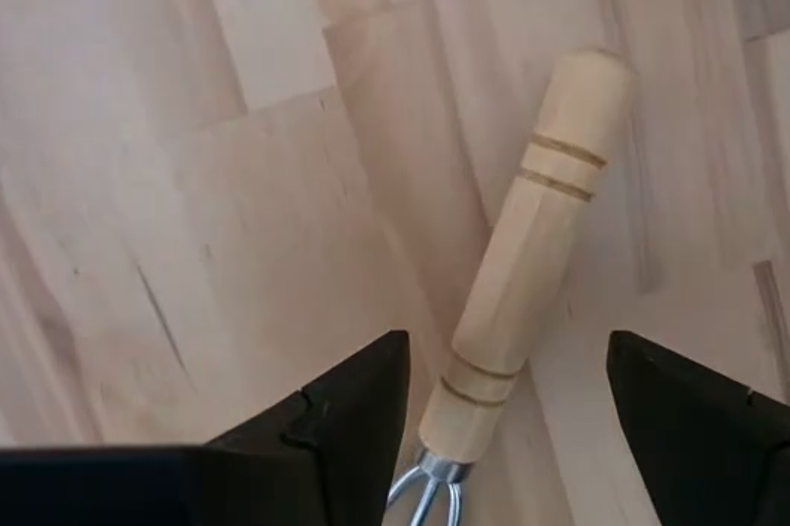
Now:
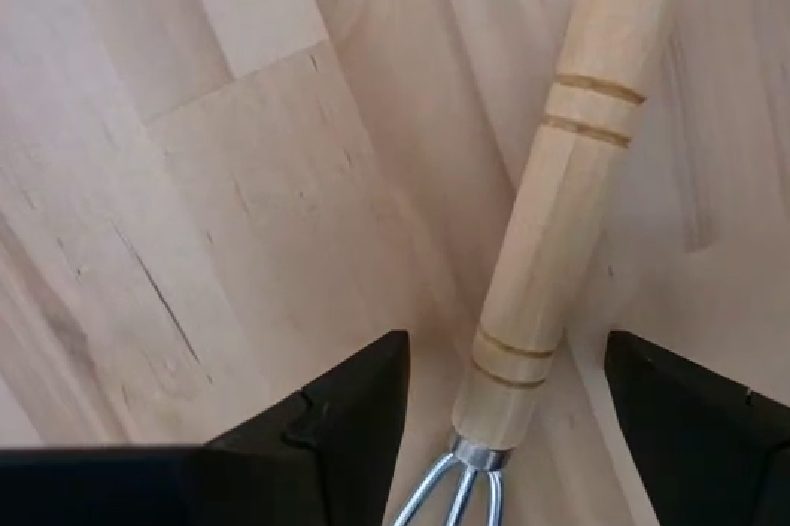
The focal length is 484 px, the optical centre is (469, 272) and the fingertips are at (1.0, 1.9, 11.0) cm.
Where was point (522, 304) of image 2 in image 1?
[491, 330]
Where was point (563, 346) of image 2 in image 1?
[525, 372]
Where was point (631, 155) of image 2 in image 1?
[592, 207]
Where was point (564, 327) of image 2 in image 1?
[526, 355]
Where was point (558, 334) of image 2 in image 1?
[521, 360]
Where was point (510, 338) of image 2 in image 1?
[478, 360]
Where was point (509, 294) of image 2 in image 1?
[480, 319]
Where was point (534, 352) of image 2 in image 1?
[499, 374]
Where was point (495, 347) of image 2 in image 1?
[464, 367]
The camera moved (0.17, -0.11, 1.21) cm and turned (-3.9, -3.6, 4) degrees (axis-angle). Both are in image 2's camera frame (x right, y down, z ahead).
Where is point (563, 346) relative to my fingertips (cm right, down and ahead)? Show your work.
Match in image 1: (525, 372)
Lens distortion: small
Corrected for the turn = (525, 372) rotated by (3.9, 3.6, -4) degrees = (561, 334)
Shift in y = 334 − 346 = -12 px
Pixels from centre = 334 − 272 = 62 px
Depth = (focal length × move down − pixels from centre × move ahead) / shift = (484 × (-0.11) − 62 × 1.21) / (-12) = (-53.24 − 75.02) / (-12) = -128.26 / (-12) = 10.7 cm
Right of the camera = (x − centre x) × depth / focal length = (563 − 469) × 10.7 / 484 = 2.1 cm
Down from the camera = (y − centre y) × depth / focal length = (346 − 272) × 10.7 / 484 = 1.6 cm
Offset = (right, down, depth) − fingertips = (2.1, 1.6, 10.7) − (1.0, 1.9, 11.0) = (1.1, -0.3, -0.3) cm
Between the fingers? yes
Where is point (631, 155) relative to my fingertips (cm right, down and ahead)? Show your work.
Match in image 1: (592, 207)
Lens distortion: small
Corrected for the turn = (592, 207) rotated by (3.9, 3.6, -4) degrees = (620, 162)
Shift in x = 620 − 631 = -11 px
Pixels from centre = 620 − 469 = 151 px
Depth = (focal length × move right − pixels from centre × move ahead) / shift = (484 × 0.17 − 151 × 1.21) / (-11) = (82.28 − 182.71) / (-11) = -100.43 / (-11) = 9.1 cm
Right of the camera = (x − centre x) × depth / focal length = (631 − 469) × 9.1 / 484 = 3.0 cm
Down from the camera = (y − centre y) × depth / focal length = (155 − 272) × 9.1 / 484 = -2.2 cm
Offset = (right, down, depth) − fingertips = (3.0, -2.2, 9.1) − (1.0, 1.9, 11.0) = (2.0, -4.1, -1.9) cm
Between the fingers? no
